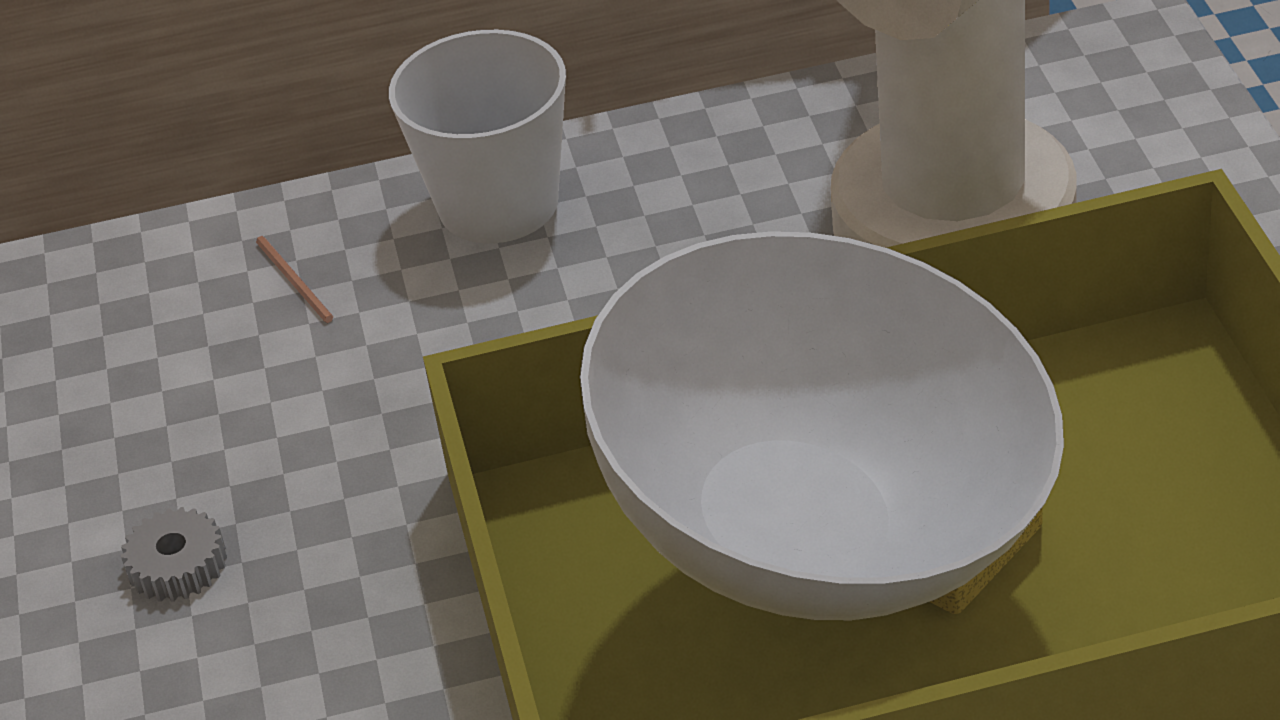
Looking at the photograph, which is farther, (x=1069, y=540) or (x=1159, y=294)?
(x=1159, y=294)

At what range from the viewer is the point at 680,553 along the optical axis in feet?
3.319

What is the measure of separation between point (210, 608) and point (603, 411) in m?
0.222

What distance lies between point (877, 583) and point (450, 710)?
0.730 ft

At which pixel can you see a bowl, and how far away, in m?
[818, 423], 1.142 m

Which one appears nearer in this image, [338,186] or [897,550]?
[897,550]

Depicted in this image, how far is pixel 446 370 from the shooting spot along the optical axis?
3.844ft

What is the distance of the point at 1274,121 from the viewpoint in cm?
249.7

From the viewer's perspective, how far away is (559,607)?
1.151 meters

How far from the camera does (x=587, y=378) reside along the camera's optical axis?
1050mm

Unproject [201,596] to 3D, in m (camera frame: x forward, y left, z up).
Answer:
(1.181, 0.198, -0.107)

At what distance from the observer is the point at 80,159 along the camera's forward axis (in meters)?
1.649

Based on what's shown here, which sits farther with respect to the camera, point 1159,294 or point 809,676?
point 1159,294

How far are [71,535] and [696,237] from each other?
0.346 m

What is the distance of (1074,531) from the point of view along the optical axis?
1.154 m

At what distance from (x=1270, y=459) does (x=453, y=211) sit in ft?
1.401

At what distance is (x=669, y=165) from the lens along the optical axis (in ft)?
4.514

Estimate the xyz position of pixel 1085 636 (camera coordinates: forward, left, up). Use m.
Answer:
(1.109, -0.189, -0.117)
